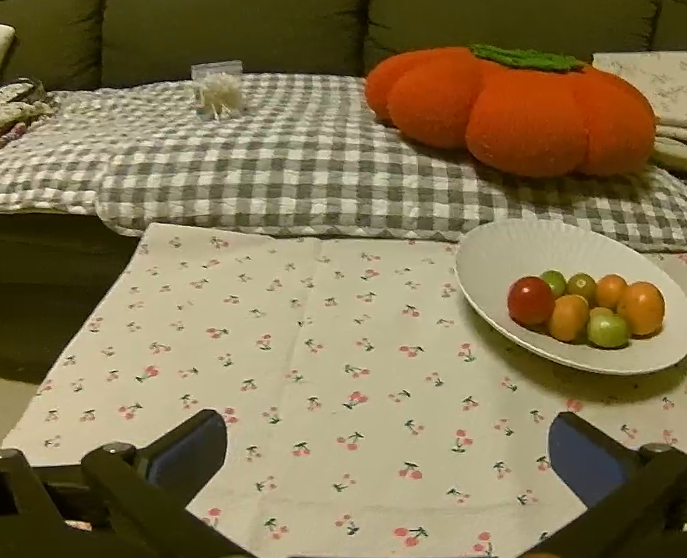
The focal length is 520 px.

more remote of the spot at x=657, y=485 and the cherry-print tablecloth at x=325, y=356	the cherry-print tablecloth at x=325, y=356
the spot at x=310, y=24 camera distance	92.3 cm
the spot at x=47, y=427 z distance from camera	31.0 cm
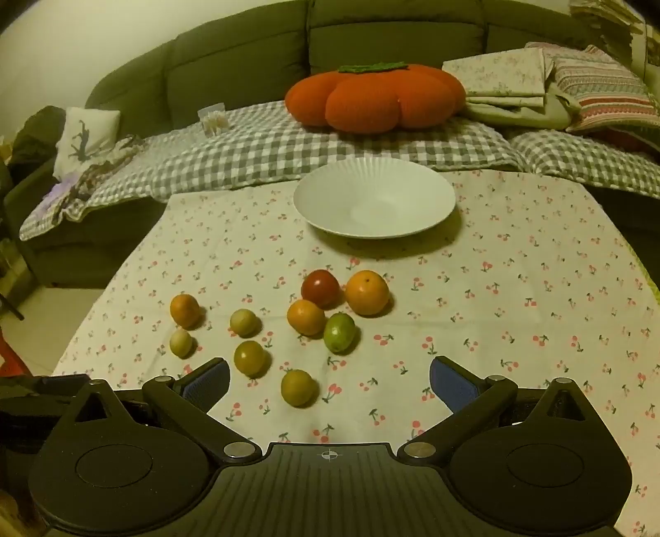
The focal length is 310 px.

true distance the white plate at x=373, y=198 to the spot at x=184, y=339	31.4 cm
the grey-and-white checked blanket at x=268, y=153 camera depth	52.0 cm
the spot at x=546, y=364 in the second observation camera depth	21.6 cm
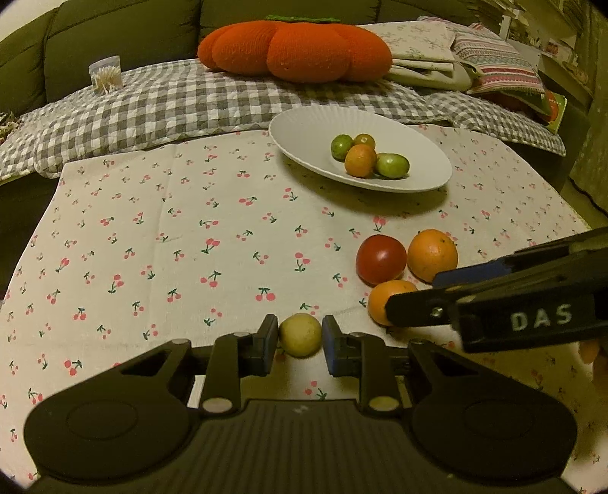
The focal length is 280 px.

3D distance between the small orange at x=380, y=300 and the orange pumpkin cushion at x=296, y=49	36.6 cm
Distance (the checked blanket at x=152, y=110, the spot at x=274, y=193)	24.8 cm
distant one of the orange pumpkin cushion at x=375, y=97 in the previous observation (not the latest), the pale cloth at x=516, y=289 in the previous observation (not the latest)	the orange pumpkin cushion
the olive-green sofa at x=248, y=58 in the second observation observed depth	82.0 cm
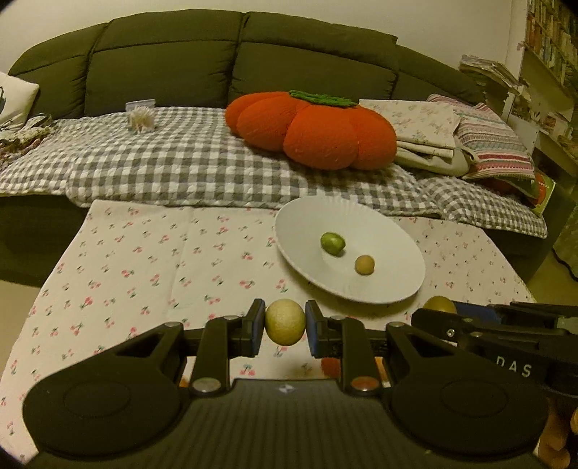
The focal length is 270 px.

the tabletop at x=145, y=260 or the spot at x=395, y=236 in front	the tabletop at x=145, y=260
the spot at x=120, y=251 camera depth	31.5 cm
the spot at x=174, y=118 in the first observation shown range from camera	73.3 cm
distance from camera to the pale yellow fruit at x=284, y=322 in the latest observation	13.3 cm
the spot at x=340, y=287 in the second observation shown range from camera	32.5 cm
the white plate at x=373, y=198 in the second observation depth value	43.2 cm
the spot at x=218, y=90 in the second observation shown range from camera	88.5 cm
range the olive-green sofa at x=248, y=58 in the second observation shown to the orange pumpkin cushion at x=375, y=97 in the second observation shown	70.8 cm
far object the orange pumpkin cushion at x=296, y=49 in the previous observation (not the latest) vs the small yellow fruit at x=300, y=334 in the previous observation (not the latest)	the orange pumpkin cushion
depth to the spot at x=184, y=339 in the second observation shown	28.6 cm
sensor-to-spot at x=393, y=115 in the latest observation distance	68.2 cm
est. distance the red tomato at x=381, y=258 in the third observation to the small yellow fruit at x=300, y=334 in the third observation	7.9 cm
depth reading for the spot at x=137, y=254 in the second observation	45.0 cm
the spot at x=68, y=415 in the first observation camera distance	32.2 cm
